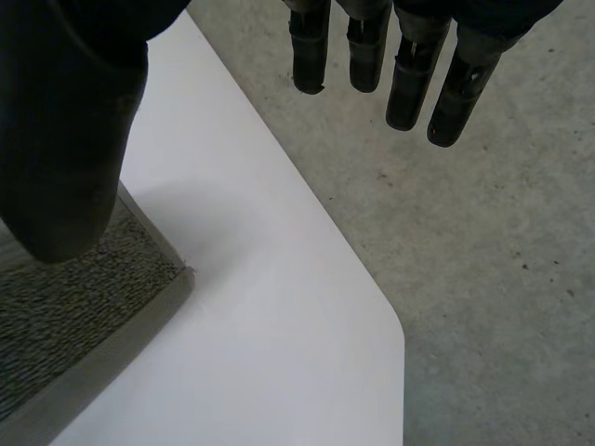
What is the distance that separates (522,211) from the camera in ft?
1.71

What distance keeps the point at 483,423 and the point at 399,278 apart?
1.043 ft

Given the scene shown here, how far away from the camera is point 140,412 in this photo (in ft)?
0.62

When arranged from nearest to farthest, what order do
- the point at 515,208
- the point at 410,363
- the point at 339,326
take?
the point at 339,326 < the point at 515,208 < the point at 410,363

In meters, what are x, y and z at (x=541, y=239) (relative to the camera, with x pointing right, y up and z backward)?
(0.358, -0.028, -0.526)

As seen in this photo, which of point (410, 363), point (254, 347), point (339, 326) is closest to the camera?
point (254, 347)

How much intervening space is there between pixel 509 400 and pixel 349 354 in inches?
15.90

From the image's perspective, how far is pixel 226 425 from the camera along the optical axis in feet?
0.75

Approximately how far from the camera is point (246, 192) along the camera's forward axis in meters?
0.43

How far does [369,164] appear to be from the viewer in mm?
563

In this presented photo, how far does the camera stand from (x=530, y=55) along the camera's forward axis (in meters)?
0.46

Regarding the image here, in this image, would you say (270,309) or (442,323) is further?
(442,323)

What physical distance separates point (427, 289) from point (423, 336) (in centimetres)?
9.2

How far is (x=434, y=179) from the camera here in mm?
542

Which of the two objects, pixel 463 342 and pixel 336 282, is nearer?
pixel 336 282

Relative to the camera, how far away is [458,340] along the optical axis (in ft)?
2.01

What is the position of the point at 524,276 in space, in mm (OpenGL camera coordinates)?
(349, -86, -549)

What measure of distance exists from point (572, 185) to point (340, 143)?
323mm

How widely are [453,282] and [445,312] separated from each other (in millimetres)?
56

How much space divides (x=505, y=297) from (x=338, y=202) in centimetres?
30.0

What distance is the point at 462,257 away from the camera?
568 millimetres

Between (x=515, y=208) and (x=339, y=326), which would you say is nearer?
(x=339, y=326)

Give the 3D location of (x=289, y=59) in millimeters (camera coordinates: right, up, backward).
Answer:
(-7, 241, -546)
